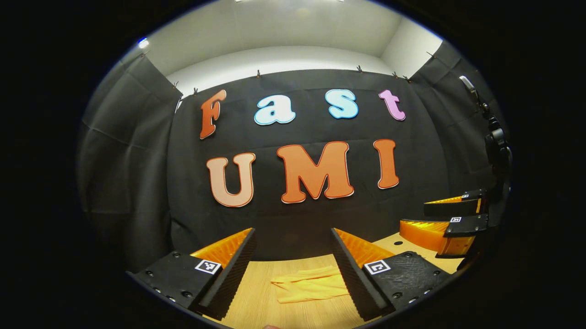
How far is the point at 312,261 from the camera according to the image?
2.102ft

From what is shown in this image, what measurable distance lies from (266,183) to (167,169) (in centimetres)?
73.5

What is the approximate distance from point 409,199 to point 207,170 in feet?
4.31

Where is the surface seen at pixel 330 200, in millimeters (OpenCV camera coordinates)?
(198, 194, 738)

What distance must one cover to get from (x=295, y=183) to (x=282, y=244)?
40.1 centimetres

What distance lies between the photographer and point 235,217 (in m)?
0.73

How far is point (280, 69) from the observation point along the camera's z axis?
903mm

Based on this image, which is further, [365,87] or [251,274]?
[365,87]

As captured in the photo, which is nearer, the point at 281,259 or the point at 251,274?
the point at 251,274

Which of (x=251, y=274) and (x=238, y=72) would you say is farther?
(x=238, y=72)

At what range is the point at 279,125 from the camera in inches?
31.05

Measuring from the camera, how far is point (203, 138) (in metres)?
0.78

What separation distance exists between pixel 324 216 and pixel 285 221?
0.21 metres

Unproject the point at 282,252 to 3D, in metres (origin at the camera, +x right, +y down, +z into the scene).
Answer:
(-0.060, 0.539, 0.706)

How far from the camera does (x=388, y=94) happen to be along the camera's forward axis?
0.78 meters

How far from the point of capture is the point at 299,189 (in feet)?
2.40

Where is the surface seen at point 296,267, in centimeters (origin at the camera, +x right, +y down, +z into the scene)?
(1.6, 57.3, 58.9)

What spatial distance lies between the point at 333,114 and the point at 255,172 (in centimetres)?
58.3

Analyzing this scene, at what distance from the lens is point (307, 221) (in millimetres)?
727

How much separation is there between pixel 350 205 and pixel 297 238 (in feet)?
1.16

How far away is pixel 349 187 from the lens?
74.3cm
